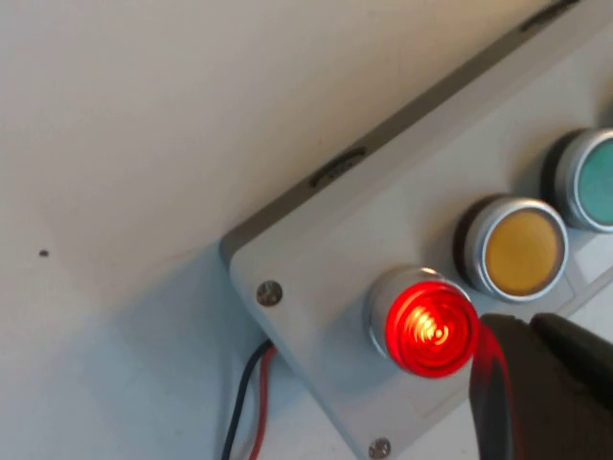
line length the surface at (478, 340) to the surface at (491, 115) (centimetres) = 6
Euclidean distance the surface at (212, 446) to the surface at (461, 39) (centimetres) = 18
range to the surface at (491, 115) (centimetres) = 15
